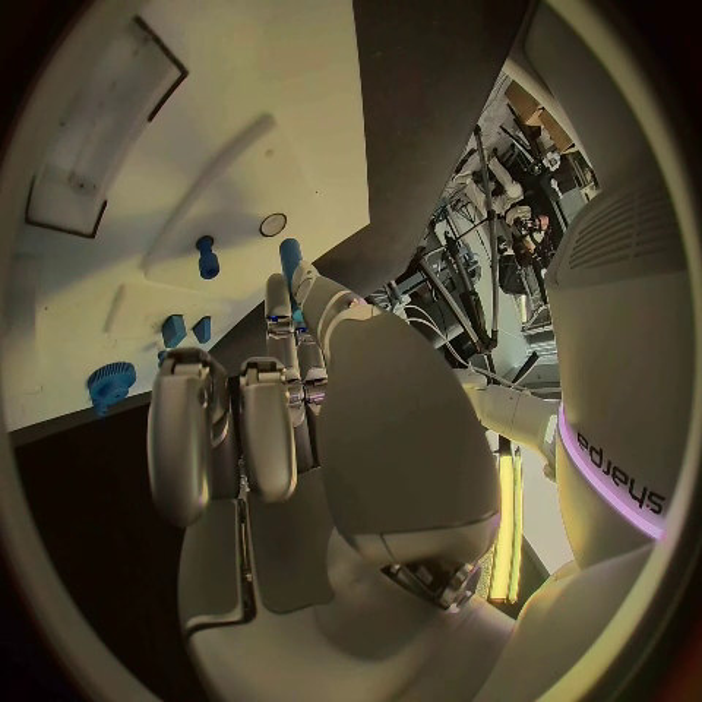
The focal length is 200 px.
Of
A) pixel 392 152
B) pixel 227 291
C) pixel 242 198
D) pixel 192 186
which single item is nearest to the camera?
pixel 192 186

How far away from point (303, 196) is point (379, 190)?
0.09m

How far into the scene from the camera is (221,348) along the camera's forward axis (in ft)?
0.98

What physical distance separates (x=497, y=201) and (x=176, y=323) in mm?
3080

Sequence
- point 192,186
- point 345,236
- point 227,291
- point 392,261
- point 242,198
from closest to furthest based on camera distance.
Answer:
point 192,186
point 242,198
point 227,291
point 345,236
point 392,261

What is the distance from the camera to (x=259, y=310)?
27.2 centimetres

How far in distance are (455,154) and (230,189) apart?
22.9 centimetres

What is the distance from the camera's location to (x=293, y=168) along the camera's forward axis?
10.1 cm

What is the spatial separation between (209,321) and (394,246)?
1.048 feet

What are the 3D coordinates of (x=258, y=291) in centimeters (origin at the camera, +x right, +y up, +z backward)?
(-10.2, 5.5, -21.3)

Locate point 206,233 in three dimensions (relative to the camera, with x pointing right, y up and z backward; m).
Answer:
(-0.087, 0.059, -0.097)

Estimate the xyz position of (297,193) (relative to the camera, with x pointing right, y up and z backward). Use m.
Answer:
(-0.035, 0.090, -0.122)

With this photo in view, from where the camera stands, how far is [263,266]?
0.571ft

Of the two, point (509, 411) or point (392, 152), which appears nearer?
point (392, 152)

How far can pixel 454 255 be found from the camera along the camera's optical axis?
0.60m

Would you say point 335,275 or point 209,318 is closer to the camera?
point 209,318

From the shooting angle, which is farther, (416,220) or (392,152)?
(416,220)

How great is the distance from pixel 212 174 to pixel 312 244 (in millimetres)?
131

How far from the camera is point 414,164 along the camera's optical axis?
159 millimetres

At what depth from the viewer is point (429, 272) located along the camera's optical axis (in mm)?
568

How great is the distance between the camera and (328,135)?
0.09 metres

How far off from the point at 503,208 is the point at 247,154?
3.07 metres

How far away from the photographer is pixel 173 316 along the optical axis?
5.18 inches
